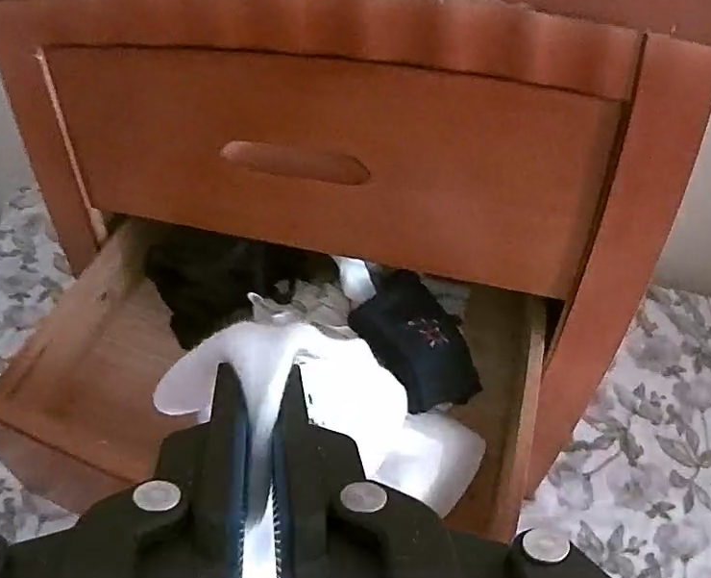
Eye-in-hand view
Of the two, point (x=456, y=410) and point (x=682, y=433), which one is farther back?
point (x=682, y=433)

Point (x=261, y=89) — depth? (Unit: cm) Digits only.
33.3

What's the z-distance of point (x=549, y=324) from the camera? (Unit: cm) Digits only.
42.9

